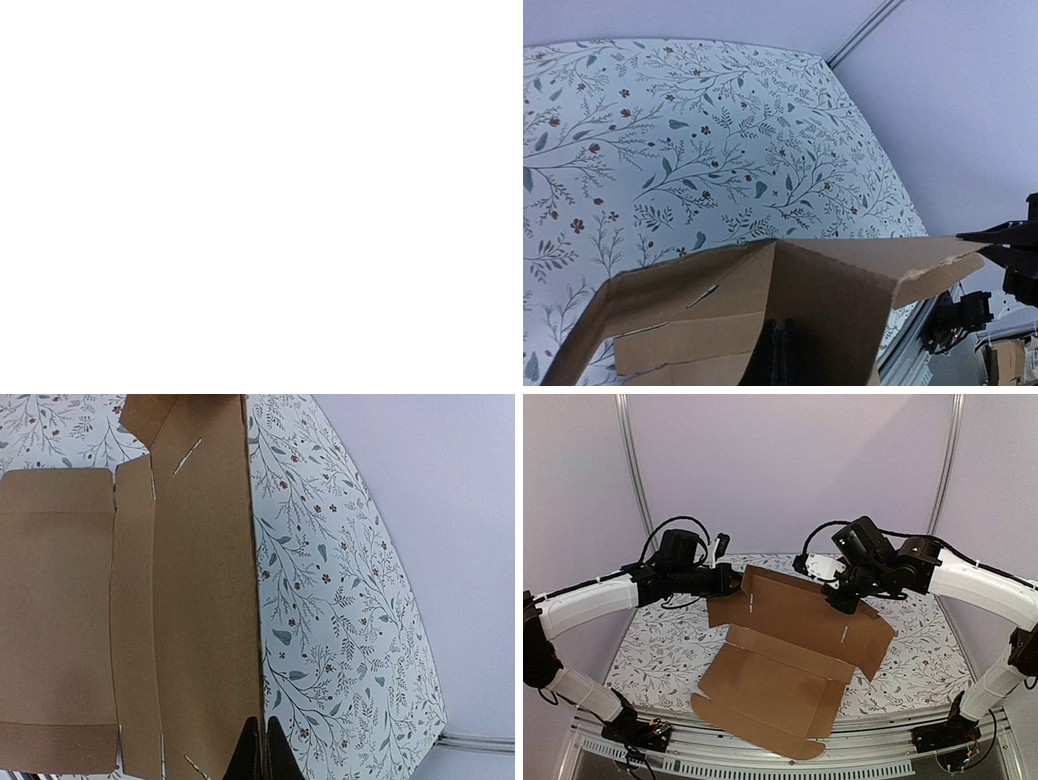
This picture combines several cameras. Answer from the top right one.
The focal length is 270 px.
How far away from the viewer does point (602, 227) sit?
0.878 ft

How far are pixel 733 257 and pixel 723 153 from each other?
0.20 meters

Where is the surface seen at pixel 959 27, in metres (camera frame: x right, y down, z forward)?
(0.468, -0.430, 0.520)

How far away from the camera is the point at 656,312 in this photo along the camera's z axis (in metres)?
0.22

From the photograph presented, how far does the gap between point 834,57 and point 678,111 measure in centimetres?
60.6

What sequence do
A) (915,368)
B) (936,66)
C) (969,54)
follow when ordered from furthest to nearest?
(936,66) > (969,54) > (915,368)

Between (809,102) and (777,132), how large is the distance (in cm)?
15.9

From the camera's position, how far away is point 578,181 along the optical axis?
269mm

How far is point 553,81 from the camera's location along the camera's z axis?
285 mm

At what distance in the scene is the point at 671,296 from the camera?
0.750ft

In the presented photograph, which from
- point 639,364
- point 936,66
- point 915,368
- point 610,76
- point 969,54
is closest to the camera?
point 639,364

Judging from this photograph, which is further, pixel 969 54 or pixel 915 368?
pixel 969 54

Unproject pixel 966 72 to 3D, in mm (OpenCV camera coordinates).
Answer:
(479, -307, 551)

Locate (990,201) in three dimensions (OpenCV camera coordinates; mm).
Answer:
(557, 23, 582)

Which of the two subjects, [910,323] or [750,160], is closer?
[750,160]

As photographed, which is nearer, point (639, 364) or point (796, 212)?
point (639, 364)

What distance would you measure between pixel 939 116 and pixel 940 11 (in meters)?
0.30

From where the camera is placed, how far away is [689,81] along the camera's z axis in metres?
0.43

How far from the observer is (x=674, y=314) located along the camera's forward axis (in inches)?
9.05

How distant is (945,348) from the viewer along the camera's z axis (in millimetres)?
501

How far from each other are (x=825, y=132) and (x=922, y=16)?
1.505 feet

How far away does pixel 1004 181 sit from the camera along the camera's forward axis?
1.789ft

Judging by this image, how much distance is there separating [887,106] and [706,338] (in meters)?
0.75
